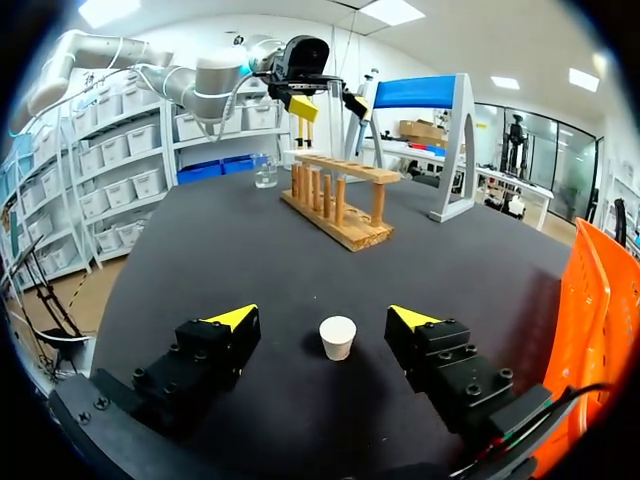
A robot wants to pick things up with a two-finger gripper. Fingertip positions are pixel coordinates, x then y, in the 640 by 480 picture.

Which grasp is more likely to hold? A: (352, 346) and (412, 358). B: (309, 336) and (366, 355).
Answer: B

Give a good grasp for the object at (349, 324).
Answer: [[303, 344], [369, 347]]

